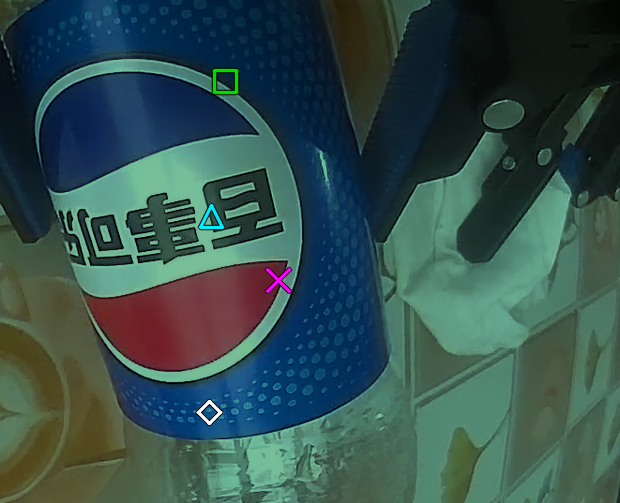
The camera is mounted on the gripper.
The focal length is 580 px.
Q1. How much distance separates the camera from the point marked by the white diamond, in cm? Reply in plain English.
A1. From where the picture was taken, the point marked by the white diamond is about 10.1 cm away.

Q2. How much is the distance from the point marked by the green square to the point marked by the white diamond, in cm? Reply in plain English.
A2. The real-world distance between the point marked by the green square and the point marked by the white diamond is approximately 5.8 cm.

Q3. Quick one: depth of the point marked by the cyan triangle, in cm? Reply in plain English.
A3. The camera is separated from the point marked by the cyan triangle by 9.3 cm.

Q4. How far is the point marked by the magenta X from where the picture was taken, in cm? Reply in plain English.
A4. The camera is separated from the point marked by the magenta X by 9.9 cm.

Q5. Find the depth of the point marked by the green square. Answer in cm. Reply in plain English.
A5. The z-distance from the camera to the point marked by the green square is 9.0 cm.

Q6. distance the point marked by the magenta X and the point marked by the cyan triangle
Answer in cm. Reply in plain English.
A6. From the point marked by the magenta X to the point marked by the cyan triangle it is 1.6 cm.

